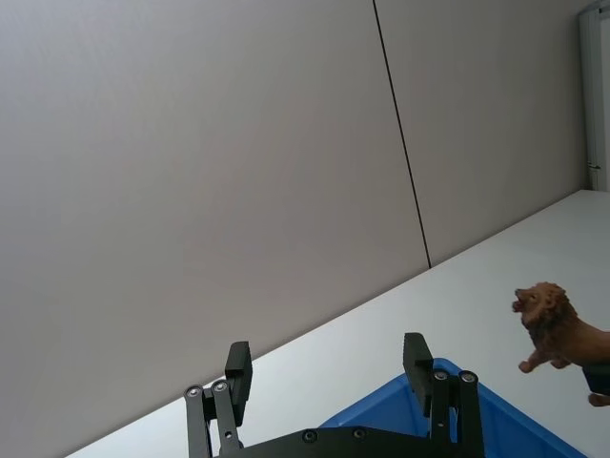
Estimate how far the spot at pixel (264, 142) lies from the spot at pixel (591, 90) in the physical scene. Measure in millimetres.
~667 millimetres.
Tell me how far into the scene the spot at pixel (288, 169) sits, measured from the camera. Measure in millimetres.
~536 millimetres.
Camera-to-spot at pixel (591, 90) range, in millimetres?
~727 millimetres.
